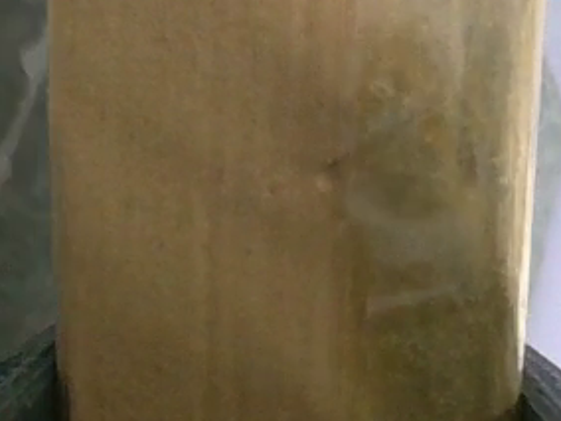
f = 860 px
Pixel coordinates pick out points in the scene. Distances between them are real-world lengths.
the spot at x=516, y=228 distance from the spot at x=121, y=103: 5 centimetres
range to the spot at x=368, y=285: 10 centimetres
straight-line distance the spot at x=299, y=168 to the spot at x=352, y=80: 1 centimetre
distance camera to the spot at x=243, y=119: 10 centimetres
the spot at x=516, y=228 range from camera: 10 centimetres
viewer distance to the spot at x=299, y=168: 10 centimetres
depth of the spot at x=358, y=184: 10 centimetres
